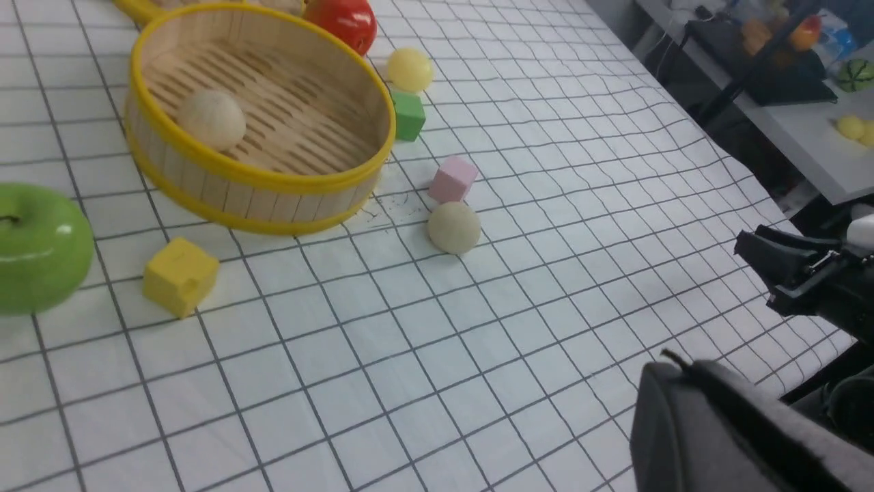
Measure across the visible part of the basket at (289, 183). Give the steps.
Actual size ≈ 21.4 cm
Edges: (126, 102), (394, 136)
Apparent size = √((394 - 126)² + (136 - 102)²) = 270 px
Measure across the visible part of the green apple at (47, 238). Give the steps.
Actual size ≈ 7.4 cm
Edges: (47, 188), (47, 308)
Apparent size = 308 - 188 = 120 px
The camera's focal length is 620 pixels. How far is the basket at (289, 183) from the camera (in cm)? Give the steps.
Distance = focal length · actual size / apparent size = 620 · 21.4 / 270 = 49.1 cm
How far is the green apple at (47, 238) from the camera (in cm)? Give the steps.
Distance = focal length · actual size / apparent size = 620 · 7.4 / 120 = 38.2 cm
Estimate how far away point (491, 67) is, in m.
0.831
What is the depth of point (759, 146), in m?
1.217
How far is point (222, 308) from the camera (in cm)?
45.4
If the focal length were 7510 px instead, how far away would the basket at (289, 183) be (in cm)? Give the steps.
Distance = focal length · actual size / apparent size = 7510 · 21.4 / 270 = 595.2 cm
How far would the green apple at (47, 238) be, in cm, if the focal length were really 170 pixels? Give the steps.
Distance = focal length · actual size / apparent size = 170 · 7.4 / 120 = 10.5 cm
